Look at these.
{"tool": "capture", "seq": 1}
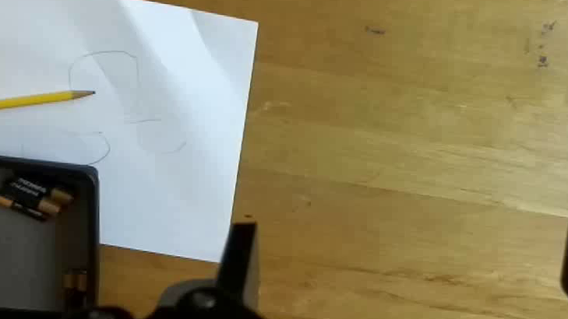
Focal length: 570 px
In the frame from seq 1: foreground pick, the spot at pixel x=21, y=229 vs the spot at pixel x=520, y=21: The spot at pixel x=520, y=21
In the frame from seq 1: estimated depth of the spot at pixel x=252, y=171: 19.3 inches
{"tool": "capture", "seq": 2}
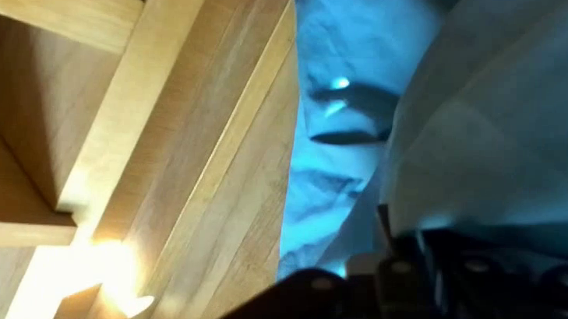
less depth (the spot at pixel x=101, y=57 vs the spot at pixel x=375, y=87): The spot at pixel x=101, y=57
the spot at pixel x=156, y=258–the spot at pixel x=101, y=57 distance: 9.8 inches
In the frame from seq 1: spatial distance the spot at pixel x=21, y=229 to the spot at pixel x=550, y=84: 18.4 inches
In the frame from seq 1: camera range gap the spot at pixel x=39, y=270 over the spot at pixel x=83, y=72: 3.0 inches
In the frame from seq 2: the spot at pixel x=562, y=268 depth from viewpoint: 4.8 inches
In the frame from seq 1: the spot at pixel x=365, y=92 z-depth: 17.9 inches
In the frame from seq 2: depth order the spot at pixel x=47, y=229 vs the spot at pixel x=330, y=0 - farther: The spot at pixel x=330, y=0
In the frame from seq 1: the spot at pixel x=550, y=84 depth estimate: 17.5 inches
